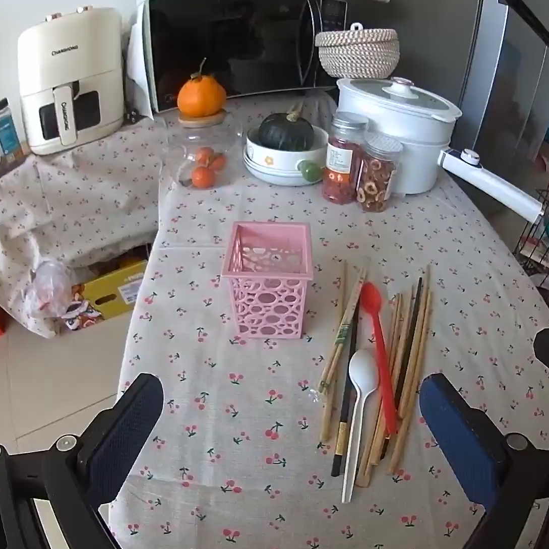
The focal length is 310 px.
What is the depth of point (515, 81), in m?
0.522
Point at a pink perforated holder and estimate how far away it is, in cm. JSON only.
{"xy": [267, 301], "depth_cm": 28.5}
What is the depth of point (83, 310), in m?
0.619
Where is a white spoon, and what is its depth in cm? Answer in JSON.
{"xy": [362, 367], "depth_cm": 29.4}
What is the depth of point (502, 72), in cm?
46.6
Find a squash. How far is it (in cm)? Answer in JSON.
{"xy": [202, 96], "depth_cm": 40.5}
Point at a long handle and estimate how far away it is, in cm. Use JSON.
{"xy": [348, 483], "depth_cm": 22.7}
